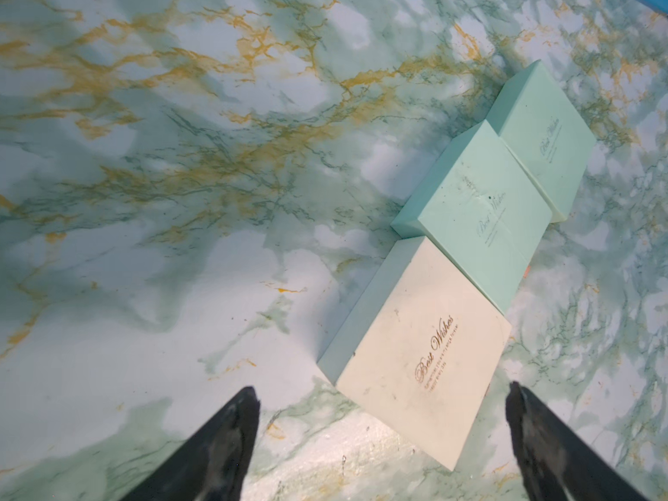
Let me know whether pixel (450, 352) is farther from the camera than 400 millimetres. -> No.
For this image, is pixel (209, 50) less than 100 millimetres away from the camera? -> No.
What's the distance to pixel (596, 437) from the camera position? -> Roughly 257 millimetres.
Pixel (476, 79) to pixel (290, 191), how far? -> Roughly 197 millimetres.
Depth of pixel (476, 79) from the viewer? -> Roughly 241 millimetres.
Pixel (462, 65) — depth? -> Roughly 237 millimetres.
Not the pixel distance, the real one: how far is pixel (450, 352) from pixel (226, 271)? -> Roughly 139 millimetres.
